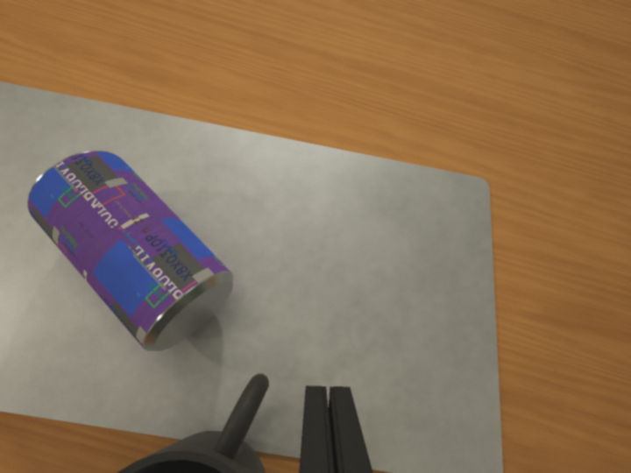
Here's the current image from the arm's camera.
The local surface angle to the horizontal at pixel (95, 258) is 36°.
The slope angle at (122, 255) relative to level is 13°.
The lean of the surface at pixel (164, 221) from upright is 47°.
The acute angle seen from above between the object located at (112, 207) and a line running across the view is 44°.
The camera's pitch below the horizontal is 66°.
